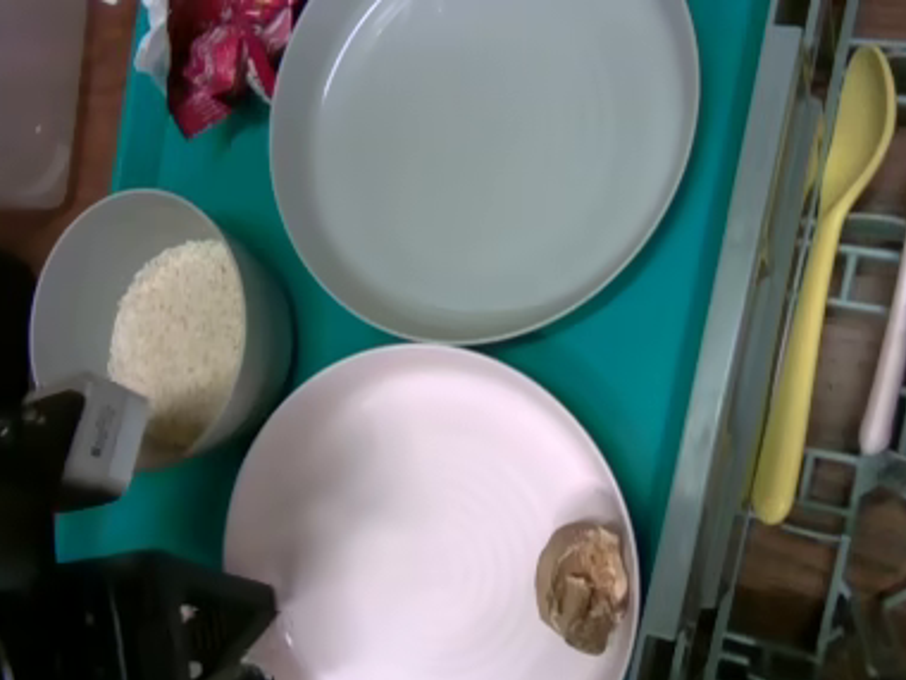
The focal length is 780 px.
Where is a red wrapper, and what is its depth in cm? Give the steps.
Position in the image: (227, 34)
Endpoints: (170, 69), (275, 69)
Span in pixels = 275 - 170 = 105 px
Actual span ~ 4.4 cm
Depth = focal length * actual span / span in pixels = 780 * 4.4 / 105 = 32.7 cm
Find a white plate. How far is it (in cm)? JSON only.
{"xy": [487, 118], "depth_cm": 32.3}
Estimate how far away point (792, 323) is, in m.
0.254
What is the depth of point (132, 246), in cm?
35.6
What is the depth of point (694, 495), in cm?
20.0
